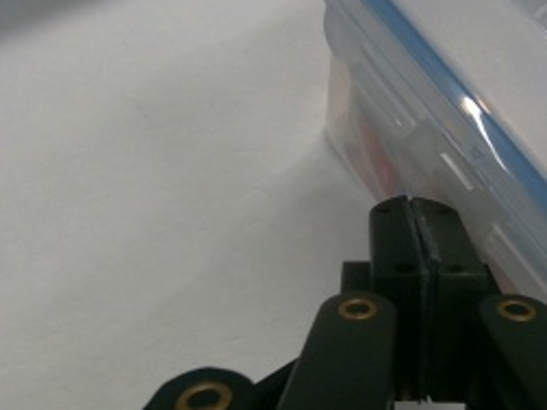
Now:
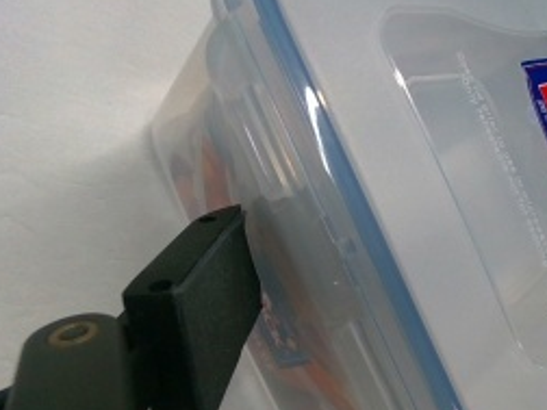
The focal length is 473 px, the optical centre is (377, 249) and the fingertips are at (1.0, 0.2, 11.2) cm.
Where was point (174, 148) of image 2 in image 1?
[344, 137]
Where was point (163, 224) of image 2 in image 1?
[353, 201]
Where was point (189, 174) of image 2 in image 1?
[358, 152]
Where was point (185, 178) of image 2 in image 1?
[357, 157]
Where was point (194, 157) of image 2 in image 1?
[357, 137]
